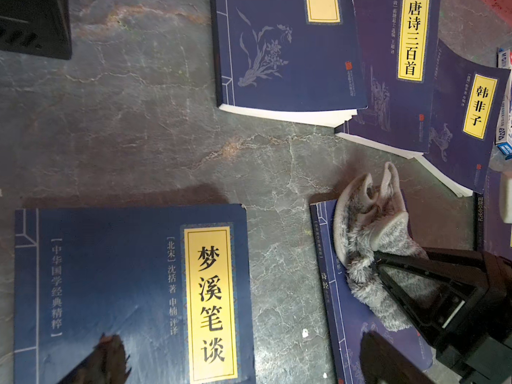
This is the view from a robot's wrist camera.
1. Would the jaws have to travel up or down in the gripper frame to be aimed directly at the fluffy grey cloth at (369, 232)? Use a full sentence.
For pointing at the fluffy grey cloth at (369, 232), the required vertical shift in the gripper's own frame is down.
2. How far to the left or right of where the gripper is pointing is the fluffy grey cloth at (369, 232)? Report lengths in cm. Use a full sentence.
Compared with the fingertips, the fluffy grey cloth at (369, 232) sits off to the side by 11.0 cm to the right.
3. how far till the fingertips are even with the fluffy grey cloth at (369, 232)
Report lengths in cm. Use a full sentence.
The gripper's remaining advance to be level with the fluffy grey cloth at (369, 232) is 11.9 cm.
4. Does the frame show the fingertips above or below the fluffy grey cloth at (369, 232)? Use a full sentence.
The fingertips appear below the fluffy grey cloth at (369, 232) in the frame.
